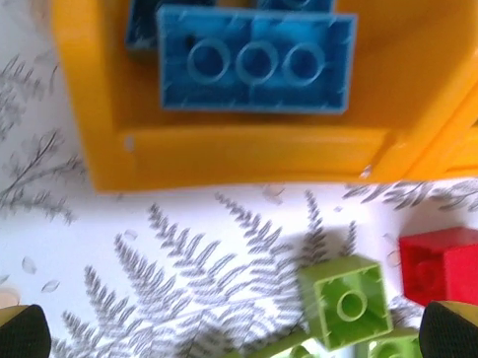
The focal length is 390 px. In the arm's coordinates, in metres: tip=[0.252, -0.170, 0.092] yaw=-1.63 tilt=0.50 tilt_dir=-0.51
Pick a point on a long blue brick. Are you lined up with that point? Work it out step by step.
Long blue brick: pixel (252, 62)
Going straight down, the gripper lands at: (190, 258)
Error right in the picture ≈ 0.017 m
Error up in the picture ≈ 0.074 m
Picture right, in the arm's axes = (cos(yaw), sin(yaw)) = (cos(-1.63), sin(-1.63)) = (-0.059, -0.998)
Picture up, in the arm's axes = (-sin(yaw), cos(yaw)) = (0.998, -0.059)
Move = error right * picture right + error up * picture up = 0.017 * (-0.059, -0.998) + 0.074 * (0.998, -0.059) = (0.073, -0.021) m
New position = tip + move = (0.252, -0.170) + (0.073, -0.021) = (0.325, -0.191) m
Length of the move = sqrt(0.073^2 + (-0.021)^2) = 0.076 m
Lined up (within 0.02 m)? 0.076 >= 0.02, so no
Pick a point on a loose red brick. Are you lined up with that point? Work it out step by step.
Loose red brick: pixel (459, 264)
Going straight down, the gripper lands at: (190, 258)
Error right in the picture ≈ 0.112 m
Error up in the picture ≈ -0.003 m
Picture right, in the arm's axes = (cos(yaw), sin(yaw)) = (cos(-1.63), sin(-1.63)) = (-0.059, -0.998)
Picture up, in the arm's axes = (-sin(yaw), cos(yaw)) = (0.998, -0.059)
Move = error right * picture right + error up * picture up = 0.112 * (-0.059, -0.998) + (-0.003) * (0.998, -0.059) = (-0.010, -0.112) m
New position = tip + move = (0.252, -0.170) + (-0.010, -0.112) = (0.242, -0.282) m
Length of the move = sqrt((-0.010)^2 + (-0.112)^2) = 0.112 m
Lined up (within 0.02 m)? 0.112 >= 0.02, so no
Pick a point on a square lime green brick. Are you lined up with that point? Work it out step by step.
Square lime green brick: pixel (346, 301)
Going straight down, the gripper lands at: (190, 258)
Error right in the picture ≈ 0.067 m
Error up in the picture ≈ -0.020 m
Picture right, in the arm's axes = (cos(yaw), sin(yaw)) = (cos(-1.63), sin(-1.63)) = (-0.059, -0.998)
Picture up, in the arm's axes = (-sin(yaw), cos(yaw)) = (0.998, -0.059)
Move = error right * picture right + error up * picture up = 0.067 * (-0.059, -0.998) + (-0.020) * (0.998, -0.059) = (-0.024, -0.066) m
New position = tip + move = (0.252, -0.170) + (-0.024, -0.066) = (0.228, -0.236) m
Length of the move = sqrt((-0.024)^2 + (-0.066)^2) = 0.070 m
Lined up (within 0.02 m)? 0.070 >= 0.02, so no
